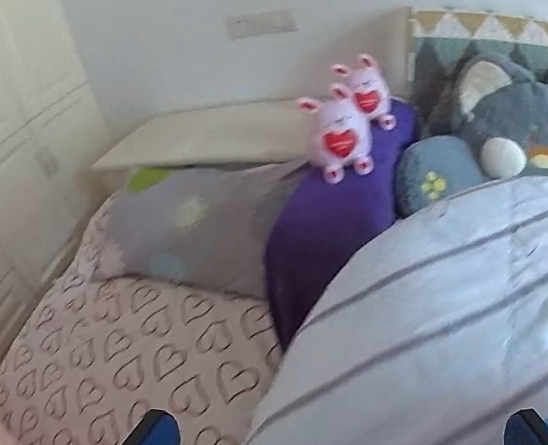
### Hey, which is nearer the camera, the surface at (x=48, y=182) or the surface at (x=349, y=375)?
The surface at (x=349, y=375)

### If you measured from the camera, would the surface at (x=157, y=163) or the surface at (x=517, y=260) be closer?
The surface at (x=517, y=260)

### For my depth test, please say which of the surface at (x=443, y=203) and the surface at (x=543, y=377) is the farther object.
The surface at (x=443, y=203)

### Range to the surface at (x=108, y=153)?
About 147.1 cm

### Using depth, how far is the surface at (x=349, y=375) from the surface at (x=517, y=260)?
About 16.7 cm

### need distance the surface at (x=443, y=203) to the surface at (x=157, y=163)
About 106.2 cm

